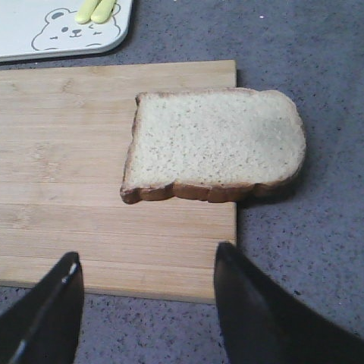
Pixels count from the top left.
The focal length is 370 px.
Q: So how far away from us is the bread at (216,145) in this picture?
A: 29.0 centimetres
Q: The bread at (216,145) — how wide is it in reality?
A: 13.4 centimetres
